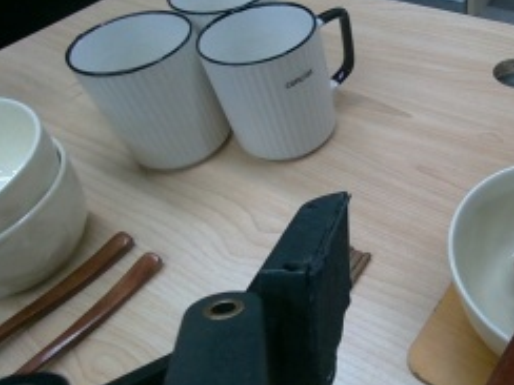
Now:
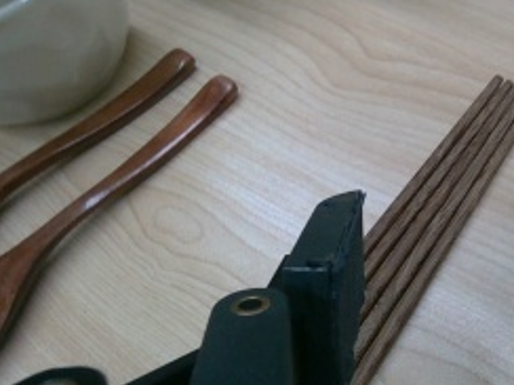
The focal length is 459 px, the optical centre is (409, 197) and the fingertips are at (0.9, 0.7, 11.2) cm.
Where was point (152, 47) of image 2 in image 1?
[104, 229]
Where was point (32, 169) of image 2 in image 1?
[7, 332]
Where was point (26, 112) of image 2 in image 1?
[5, 291]
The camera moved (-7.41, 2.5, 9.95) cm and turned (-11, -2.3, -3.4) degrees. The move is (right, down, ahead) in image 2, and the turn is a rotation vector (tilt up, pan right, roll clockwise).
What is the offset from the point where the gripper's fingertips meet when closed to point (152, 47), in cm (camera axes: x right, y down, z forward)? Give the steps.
Same point in image 1: (104, 229)
Lens distortion: small
Corrected for the turn = (104, 229) rotated by (11, 2.3, 3.4) degrees = (129, 123)
Disparity in y = 123 - 47 = 76 px
Pixels from centre = 123 - 197 = -74 px
Depth = (focal length × move down - pixels from centre × move ahead) / disparity = (459 × 2.5 - (-74) × 9.95) / 76 = (1147.5 - (-736.3)) / 76 = 1883.8 / 76 = 24.8 cm
Right of the camera ≈ -14.0 cm
Down from the camera ≈ -8.2 cm
From the fingertips = (right, down, depth) - fingertips = (-14.0, -8.2, 24.8) - (0.9, 0.7, 11.2) = (-14.9, -8.9, 13.6) cm
Between the fingers? no
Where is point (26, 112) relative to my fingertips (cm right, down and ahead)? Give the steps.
Same point in image 1: (5, 291)
Lens distortion: small
Corrected for the turn = (5, 291) rotated by (11, 2.3, 3.4) degrees = (40, 178)
Disparity in y = 178 - 112 = 66 px
Pixels from centre = 178 - 197 = -19 px
Depth = (focal length × move down - pixels from centre × move ahead) / disparity = (459 × 2.5 - (-19) × 9.95) / 66 = (1147.5 - (-189.05)) / 66 = 1336.55 / 66 = 20.3 cm
Right of the camera ≈ -17.1 cm
Down from the camera ≈ -3.8 cm
From the fingertips = (right, down, depth) - fingertips = (-17.1, -3.8, 20.3) - (0.9, 0.7, 11.2) = (-18.0, -4.5, 9.1) cm
Between the fingers? no
